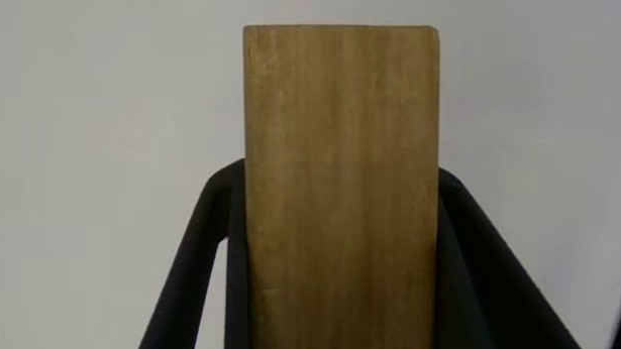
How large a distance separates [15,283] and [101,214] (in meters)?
0.039

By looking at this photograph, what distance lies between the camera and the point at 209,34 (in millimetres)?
241

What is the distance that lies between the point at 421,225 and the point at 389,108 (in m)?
0.019

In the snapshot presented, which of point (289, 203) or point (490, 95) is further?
point (490, 95)

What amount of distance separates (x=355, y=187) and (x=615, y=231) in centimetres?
18.7

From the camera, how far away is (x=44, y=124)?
23.2 centimetres

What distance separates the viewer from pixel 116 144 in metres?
0.234

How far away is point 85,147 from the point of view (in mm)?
233

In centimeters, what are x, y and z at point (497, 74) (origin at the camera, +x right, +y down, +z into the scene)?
(7.1, -3.8, 25.2)

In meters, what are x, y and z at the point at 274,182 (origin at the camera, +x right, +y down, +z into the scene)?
(-0.006, 0.001, 0.102)

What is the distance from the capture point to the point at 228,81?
240 mm

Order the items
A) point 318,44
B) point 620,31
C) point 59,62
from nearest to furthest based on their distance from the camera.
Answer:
1. point 318,44
2. point 59,62
3. point 620,31

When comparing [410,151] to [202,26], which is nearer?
[410,151]

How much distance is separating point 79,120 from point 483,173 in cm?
15.1

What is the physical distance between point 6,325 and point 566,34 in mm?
235

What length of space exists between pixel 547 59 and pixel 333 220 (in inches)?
7.20

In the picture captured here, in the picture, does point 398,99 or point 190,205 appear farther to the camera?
point 190,205

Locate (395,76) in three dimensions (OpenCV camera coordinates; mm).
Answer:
(13, -15, 102)

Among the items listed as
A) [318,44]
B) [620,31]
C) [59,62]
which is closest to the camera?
[318,44]

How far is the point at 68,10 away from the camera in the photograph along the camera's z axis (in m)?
0.236

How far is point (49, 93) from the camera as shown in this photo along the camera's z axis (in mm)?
233

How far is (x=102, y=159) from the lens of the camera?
23.3 centimetres

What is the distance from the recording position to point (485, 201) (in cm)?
24.8
